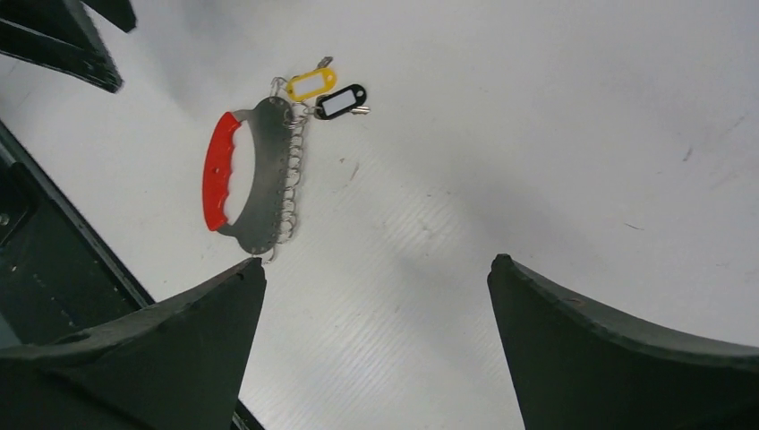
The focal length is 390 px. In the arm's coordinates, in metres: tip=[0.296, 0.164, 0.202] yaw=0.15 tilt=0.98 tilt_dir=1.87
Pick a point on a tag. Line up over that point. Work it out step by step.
Tag: at (311, 84)
Spot straight below the gripper: (427, 256)
Offset right in the picture ≈ -0.105 m
Offset up in the picture ≈ 0.161 m
Picture right, in the arm's axes = (cos(yaw), sin(yaw)) = (cos(0.15), sin(0.15)) = (0.989, 0.149)
Picture up, in the arm's axes = (-sin(yaw), cos(yaw)) = (-0.149, 0.989)
Move = offset right × picture right + offset up × picture up = -0.105 × (0.989, 0.149) + 0.161 × (-0.149, 0.989) = (-0.128, 0.144) m
New position = tip + move = (0.296, 0.164) + (-0.128, 0.144) = (0.168, 0.308) m
Length of the move = √((-0.128)² + 0.144²) = 0.193 m
Lined up already (within 0.02 m)? 0.193 ≥ 0.02, so no
